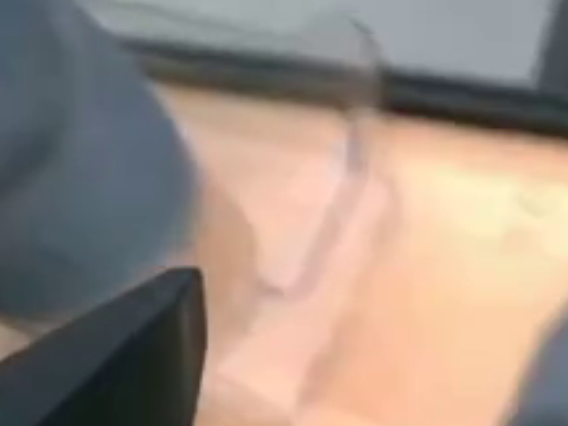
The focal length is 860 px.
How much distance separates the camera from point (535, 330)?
374 millimetres

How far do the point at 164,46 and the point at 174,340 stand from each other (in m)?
0.438

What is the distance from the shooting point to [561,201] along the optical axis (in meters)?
0.400

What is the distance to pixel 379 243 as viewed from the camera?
422mm

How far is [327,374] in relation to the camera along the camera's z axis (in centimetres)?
39.7

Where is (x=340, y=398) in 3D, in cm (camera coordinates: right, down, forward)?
(2.7, 8.4, 38.9)

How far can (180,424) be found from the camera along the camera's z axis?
97 mm

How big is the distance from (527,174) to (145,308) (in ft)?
1.150

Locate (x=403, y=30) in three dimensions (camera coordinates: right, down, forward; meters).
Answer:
(0.239, -0.362, 1.632)

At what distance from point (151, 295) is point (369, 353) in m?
0.309

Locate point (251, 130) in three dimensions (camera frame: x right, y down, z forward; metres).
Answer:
(-0.017, -0.048, 0.482)

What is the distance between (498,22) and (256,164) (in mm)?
1222

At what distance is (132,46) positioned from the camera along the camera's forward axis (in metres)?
0.524

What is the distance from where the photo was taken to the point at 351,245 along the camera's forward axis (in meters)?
0.426

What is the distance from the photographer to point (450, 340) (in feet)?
1.261

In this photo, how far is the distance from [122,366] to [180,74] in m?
0.441

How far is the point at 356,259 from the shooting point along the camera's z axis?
0.422 meters

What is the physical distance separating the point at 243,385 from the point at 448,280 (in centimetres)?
10.9
